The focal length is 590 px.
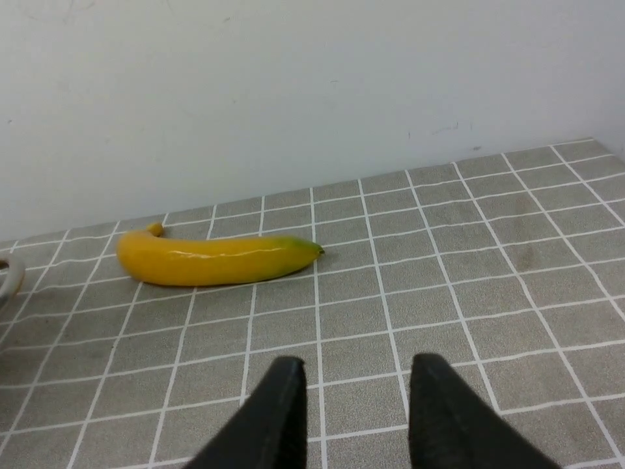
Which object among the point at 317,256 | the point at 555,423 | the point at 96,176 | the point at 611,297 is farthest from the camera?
the point at 96,176

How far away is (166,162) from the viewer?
57.6 cm

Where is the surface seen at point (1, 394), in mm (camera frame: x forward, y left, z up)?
(402, 207, -107)

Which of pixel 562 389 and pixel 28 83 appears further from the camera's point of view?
pixel 28 83

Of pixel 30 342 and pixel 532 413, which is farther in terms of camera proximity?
pixel 30 342

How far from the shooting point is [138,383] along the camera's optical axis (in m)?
0.387

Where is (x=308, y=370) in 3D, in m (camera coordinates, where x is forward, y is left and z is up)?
(0.367, 0.003, -0.085)

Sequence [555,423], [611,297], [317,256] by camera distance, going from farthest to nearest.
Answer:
[317,256] → [611,297] → [555,423]

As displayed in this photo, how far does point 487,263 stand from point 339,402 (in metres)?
0.163

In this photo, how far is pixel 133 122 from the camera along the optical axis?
553 mm

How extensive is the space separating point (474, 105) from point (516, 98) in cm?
3.9

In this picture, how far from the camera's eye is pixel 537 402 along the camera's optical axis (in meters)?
0.313

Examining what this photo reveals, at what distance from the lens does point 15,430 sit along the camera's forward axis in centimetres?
37.1

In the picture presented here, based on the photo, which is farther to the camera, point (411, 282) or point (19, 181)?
point (19, 181)

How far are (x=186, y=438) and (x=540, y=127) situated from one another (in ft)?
1.409

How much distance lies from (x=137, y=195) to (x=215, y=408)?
30.2 centimetres

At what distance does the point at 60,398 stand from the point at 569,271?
0.350m

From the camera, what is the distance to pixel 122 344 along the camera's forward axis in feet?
1.397

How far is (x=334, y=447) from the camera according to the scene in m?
0.313

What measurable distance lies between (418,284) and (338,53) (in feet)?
0.739

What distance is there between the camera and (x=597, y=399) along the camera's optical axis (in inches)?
12.10

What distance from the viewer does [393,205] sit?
52.8cm

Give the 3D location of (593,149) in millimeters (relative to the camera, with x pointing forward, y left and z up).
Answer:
(553, -266, 80)
